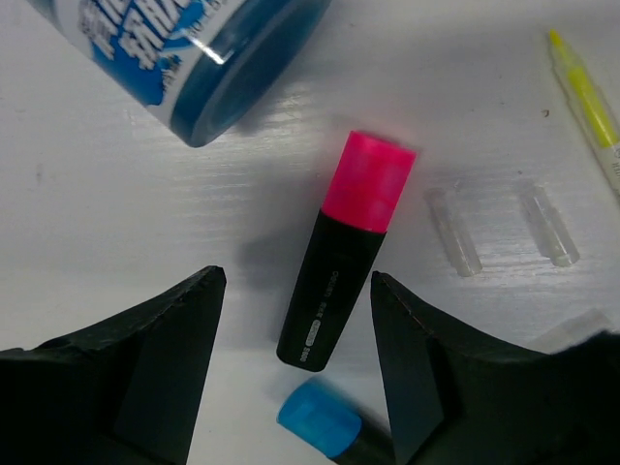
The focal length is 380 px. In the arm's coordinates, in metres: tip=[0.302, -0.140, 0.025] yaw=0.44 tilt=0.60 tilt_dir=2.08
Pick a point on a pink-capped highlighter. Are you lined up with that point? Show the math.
Pink-capped highlighter: pixel (373, 170)
Spot straight below the gripper: (296, 270)
Offset right in the image ≈ 0.028 m
Offset up in the image ≈ 0.043 m
Image right, in the arm's axes = (cos(yaw), sin(yaw)) = (cos(0.44), sin(0.44)) = (0.905, 0.426)
Image up, in the arm's axes = (-sin(yaw), cos(yaw)) = (-0.426, 0.905)
Move = offset right × image right + offset up × image up = 0.028 × (0.905, 0.426) + 0.043 × (-0.426, 0.905) = (0.007, 0.051) m
New position = tip + move = (0.302, -0.140) + (0.007, 0.051) = (0.309, -0.089) m
Length of the move = √(0.007² + 0.051²) = 0.051 m
Lined up (within 0.02 m)? 0.051 ≥ 0.02, so no
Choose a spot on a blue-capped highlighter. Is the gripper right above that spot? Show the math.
Blue-capped highlighter: pixel (315, 414)
Spot straight below the gripper: (296, 270)
Offset right in the image ≈ 0.008 m
Offset up in the image ≈ -0.070 m
Image right, in the arm's axes = (cos(yaw), sin(yaw)) = (cos(0.44), sin(0.44)) = (0.905, 0.426)
Image up, in the arm's axes = (-sin(yaw), cos(yaw)) = (-0.426, 0.905)
Move = offset right × image right + offset up × image up = 0.008 × (0.905, 0.426) + (-0.070) × (-0.426, 0.905) = (0.037, -0.060) m
New position = tip + move = (0.302, -0.140) + (0.037, -0.060) = (0.339, -0.200) m
Length of the move = √(0.037² + (-0.060)²) = 0.070 m
Lined up (within 0.02 m)? 0.070 ≥ 0.02, so no
